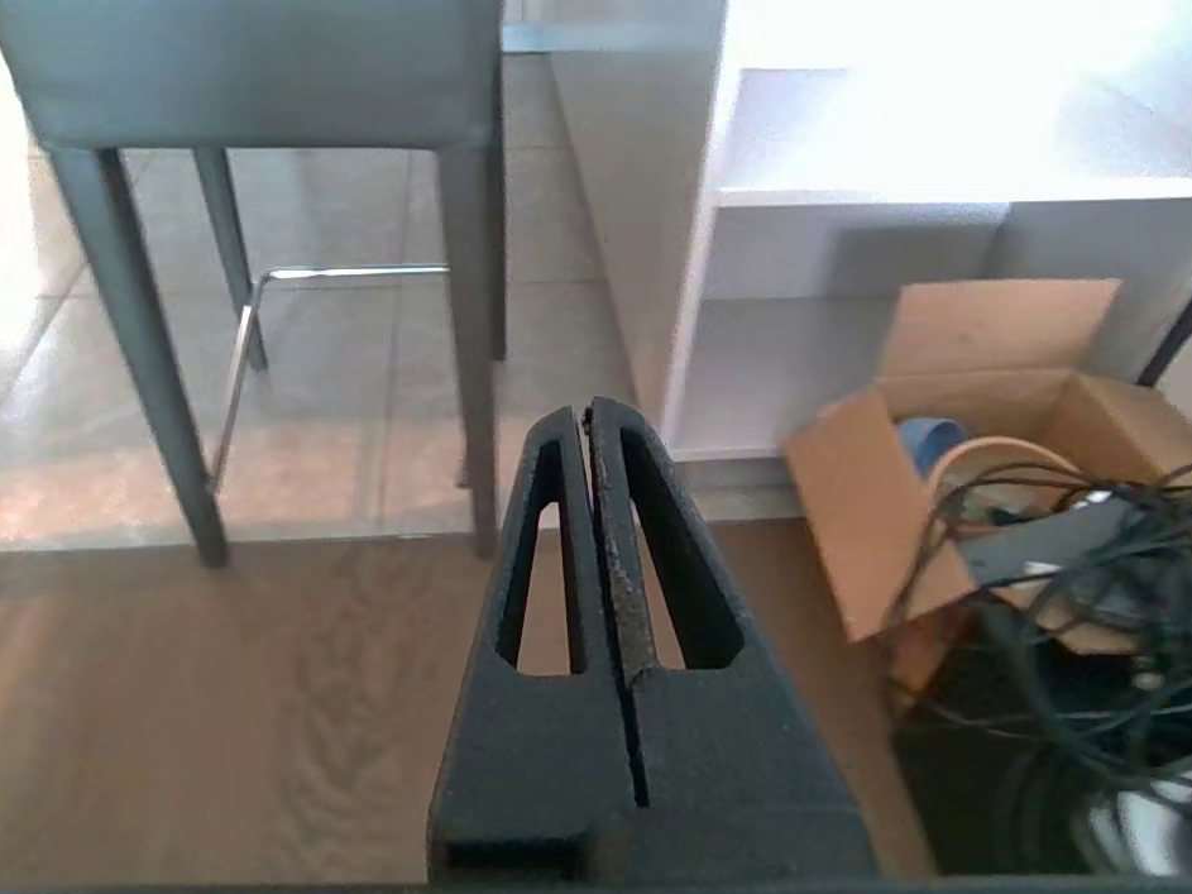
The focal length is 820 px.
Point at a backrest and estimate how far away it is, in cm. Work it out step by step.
Location: (255, 73)
Opposite edges: (12, 74), (497, 74)
Apparent span = 497 - 12 = 485 px
Actual span ≈ 39.1 cm
Depth = focal length * actual span / apparent span = 820 * 39.1 / 485 = 66.1 cm
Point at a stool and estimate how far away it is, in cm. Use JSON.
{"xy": [205, 77], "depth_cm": 65.8}
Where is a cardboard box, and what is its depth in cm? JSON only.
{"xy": [986, 345], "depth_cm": 95.4}
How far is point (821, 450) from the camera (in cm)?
97.5
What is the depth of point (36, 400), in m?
1.292
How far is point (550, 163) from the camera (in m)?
1.910
